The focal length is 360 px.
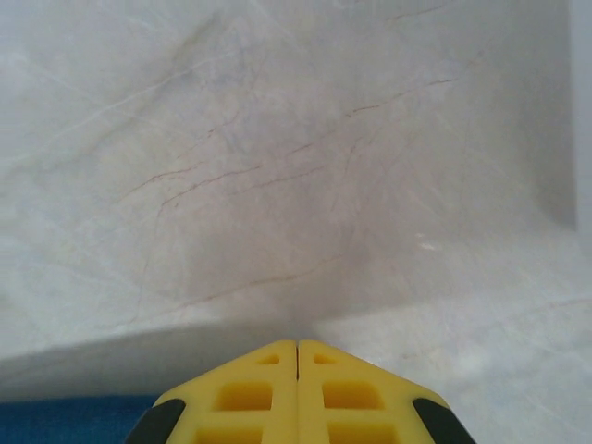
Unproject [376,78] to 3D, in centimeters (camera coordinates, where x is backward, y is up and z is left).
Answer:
(-9.3, 3.7, -2.2)

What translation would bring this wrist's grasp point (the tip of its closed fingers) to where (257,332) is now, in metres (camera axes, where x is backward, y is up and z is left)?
(-0.013, 0.003, 0.011)

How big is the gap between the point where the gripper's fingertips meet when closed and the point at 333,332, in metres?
0.018

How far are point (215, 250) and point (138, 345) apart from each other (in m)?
0.037

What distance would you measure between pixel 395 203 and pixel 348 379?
1.96 inches

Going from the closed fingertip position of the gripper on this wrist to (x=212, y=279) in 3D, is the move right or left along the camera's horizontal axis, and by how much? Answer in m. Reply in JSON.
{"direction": "left", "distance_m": 0.024}

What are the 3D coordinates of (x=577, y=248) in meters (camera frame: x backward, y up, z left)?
(-0.104, -0.007, -0.083)

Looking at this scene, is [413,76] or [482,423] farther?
[482,423]

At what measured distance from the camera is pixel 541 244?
4.08 inches

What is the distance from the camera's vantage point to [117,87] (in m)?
0.092

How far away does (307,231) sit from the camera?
0.101 meters

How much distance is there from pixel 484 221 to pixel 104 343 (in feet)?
0.375

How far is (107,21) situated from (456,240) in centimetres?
10.8

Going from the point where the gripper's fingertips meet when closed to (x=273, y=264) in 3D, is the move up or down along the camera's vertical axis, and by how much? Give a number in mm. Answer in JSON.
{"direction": "up", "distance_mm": 24}

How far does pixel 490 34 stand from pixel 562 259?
0.217 feet

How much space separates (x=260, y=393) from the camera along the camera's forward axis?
0.234ft

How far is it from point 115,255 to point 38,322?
31mm

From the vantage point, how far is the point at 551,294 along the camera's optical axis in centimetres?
10.7

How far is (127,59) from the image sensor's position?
0.091 m

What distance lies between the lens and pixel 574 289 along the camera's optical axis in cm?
10.7

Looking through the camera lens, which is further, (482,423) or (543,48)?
(482,423)

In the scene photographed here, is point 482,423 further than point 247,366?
Yes

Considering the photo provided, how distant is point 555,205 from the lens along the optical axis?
0.333 feet

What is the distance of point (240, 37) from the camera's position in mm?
90

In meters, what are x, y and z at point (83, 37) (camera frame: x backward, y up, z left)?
(-0.089, 0.046, 0.052)
